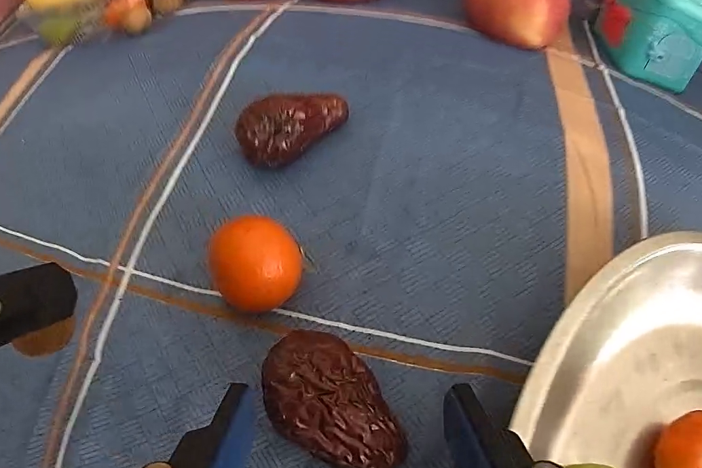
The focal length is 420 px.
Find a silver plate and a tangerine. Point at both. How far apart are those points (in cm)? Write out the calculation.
Silver plate: at (681, 322), depth ≈ 15.0 cm
Tangerine: at (254, 261), depth ≈ 14.3 cm
Gap across the image ≈ 19.2 cm
Depth gap = 15.0 − 14.3 = 0.7 cm
Distance = √(gap across the image² + depth gap²) = √(19.2² + 0.7²) = 19.2 cm
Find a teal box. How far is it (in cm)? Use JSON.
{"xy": [656, 20], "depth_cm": 18.1}
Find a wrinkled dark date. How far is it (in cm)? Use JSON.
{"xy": [331, 403], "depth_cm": 12.2}
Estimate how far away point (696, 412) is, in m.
0.118
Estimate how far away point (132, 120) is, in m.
0.217
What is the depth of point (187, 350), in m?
0.159
